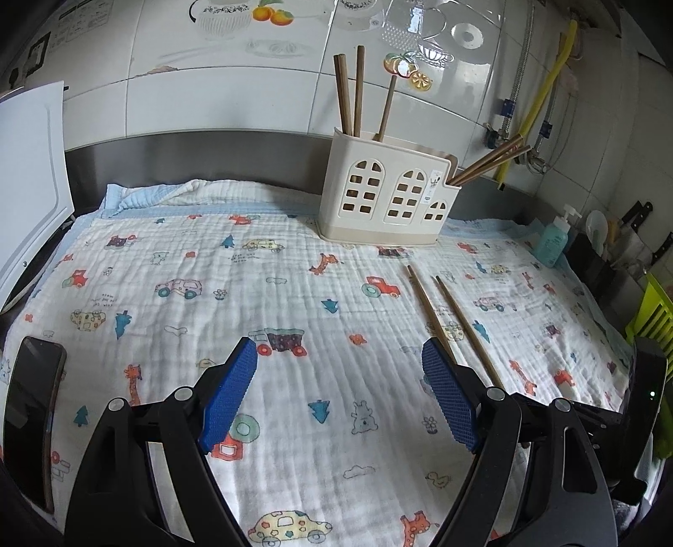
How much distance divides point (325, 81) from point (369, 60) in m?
0.084

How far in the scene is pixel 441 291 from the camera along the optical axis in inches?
11.98

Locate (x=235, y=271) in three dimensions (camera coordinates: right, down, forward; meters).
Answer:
(-0.109, -0.001, 0.259)

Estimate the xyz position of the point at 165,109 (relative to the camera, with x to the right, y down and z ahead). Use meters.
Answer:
(-0.280, -0.262, 0.284)

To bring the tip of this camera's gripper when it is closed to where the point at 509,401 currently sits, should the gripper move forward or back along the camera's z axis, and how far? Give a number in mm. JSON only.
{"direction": "back", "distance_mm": 66}

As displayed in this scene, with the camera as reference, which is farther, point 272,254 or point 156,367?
point 272,254

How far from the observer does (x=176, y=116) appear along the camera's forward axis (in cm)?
29.9

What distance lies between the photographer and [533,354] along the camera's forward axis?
24.7 centimetres

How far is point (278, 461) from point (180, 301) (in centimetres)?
16.5

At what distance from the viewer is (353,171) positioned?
28.5 centimetres

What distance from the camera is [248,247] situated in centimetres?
29.6

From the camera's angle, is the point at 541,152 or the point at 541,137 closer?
the point at 541,137

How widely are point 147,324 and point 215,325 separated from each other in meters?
0.067

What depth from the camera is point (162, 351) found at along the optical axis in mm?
167

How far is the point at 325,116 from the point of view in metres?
0.371

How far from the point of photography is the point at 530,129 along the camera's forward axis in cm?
41.5

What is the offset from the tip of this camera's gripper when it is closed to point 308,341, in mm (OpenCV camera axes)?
(-26, 24, 84)

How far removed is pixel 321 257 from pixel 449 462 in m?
0.254

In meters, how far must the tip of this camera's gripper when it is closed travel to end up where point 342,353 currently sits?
0.087

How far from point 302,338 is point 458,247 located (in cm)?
33.1

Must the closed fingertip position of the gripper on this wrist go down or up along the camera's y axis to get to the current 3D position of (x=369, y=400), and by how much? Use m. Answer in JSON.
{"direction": "down", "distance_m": 0.064}

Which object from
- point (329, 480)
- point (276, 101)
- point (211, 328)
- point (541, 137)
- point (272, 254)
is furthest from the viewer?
point (541, 137)

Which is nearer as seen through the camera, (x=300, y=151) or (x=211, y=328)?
(x=211, y=328)

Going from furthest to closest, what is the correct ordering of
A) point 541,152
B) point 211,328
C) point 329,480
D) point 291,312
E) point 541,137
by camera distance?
point 541,152 > point 541,137 > point 291,312 > point 211,328 > point 329,480

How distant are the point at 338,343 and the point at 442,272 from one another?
20.0 centimetres

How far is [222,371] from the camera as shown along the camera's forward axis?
0.278 ft

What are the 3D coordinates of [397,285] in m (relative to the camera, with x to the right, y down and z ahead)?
(0.068, 0.016, 0.298)
